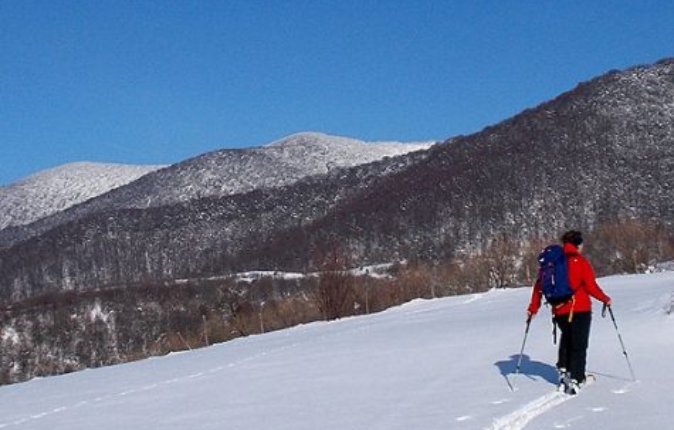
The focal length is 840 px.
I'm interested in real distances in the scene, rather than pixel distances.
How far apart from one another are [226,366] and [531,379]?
5846 millimetres

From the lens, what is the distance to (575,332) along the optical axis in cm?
965

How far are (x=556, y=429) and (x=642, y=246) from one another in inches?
1064

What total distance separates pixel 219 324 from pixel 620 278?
1237cm

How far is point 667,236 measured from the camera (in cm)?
3271

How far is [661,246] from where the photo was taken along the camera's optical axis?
106ft

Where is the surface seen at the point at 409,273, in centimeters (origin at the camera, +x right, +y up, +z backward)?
(278, -227, -3298)

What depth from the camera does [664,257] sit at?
31.2 meters

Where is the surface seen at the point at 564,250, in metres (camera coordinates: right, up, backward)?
(2.73, -0.43, -10.38)

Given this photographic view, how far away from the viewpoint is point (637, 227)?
110ft

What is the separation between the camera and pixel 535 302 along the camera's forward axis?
35.7 ft

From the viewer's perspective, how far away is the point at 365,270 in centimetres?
3438

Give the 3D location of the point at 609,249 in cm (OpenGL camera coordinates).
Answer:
(1060, -135, -3372)

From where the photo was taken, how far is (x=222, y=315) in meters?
28.6

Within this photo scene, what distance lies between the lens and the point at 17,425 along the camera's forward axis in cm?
1002

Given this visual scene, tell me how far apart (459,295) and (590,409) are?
1918 cm
